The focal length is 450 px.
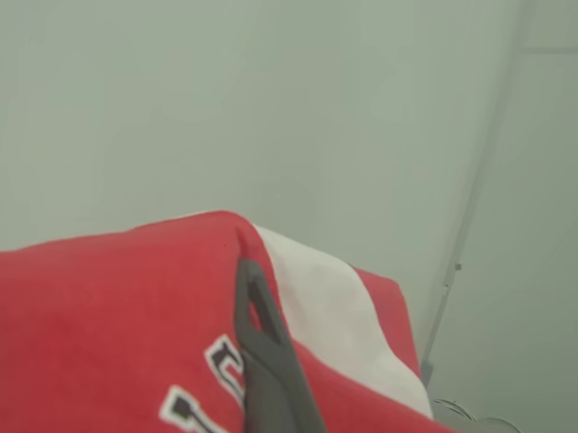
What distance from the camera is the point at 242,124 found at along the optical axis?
0.63 meters

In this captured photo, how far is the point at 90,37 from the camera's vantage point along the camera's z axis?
458mm

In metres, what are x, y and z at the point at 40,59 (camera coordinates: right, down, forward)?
(-0.253, -0.161, 0.436)

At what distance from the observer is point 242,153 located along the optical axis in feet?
2.11

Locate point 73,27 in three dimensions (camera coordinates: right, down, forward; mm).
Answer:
(-222, -196, 446)

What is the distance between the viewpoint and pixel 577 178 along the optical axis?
3.181ft

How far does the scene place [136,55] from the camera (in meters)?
0.49

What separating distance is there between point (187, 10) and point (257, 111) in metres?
0.17

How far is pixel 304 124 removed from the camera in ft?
2.31

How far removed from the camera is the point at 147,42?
49.7 centimetres

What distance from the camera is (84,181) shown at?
19.89 inches

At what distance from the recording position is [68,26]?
44.2 cm

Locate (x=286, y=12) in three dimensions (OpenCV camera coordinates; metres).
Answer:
(-0.006, -0.272, 0.619)

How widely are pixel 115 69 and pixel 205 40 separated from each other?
0.12 m
